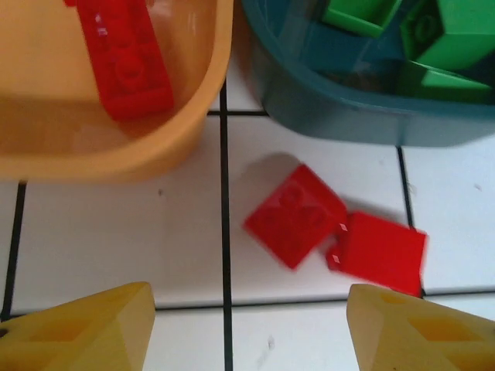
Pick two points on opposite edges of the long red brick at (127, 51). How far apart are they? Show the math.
Actual size: about 3.3 cm
Edges: (91, 63), (157, 42)
Size in the image = sqrt((157 - 91)^2 + (63 - 42)^2) = 69 px
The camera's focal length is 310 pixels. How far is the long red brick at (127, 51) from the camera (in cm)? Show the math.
Distance from the camera = focal length * actual size / size in the image = 310 * 3.3 / 69 = 14.8 cm
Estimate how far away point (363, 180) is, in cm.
16.7
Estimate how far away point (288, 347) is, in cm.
14.5
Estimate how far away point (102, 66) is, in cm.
14.3
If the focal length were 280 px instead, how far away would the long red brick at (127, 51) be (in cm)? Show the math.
Distance from the camera = focal length * actual size / size in the image = 280 * 3.3 / 69 = 13.4 cm
